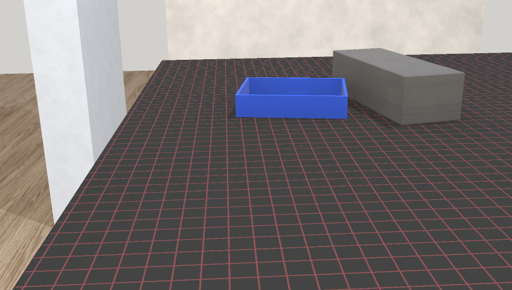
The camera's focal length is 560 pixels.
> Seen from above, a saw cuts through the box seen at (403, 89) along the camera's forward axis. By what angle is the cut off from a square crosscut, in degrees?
75°
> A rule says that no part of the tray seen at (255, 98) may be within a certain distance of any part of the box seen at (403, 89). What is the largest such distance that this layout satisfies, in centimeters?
0.5 cm
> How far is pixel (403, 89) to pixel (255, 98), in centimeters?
12.9 cm
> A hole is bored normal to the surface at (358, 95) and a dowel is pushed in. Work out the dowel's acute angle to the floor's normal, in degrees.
90°
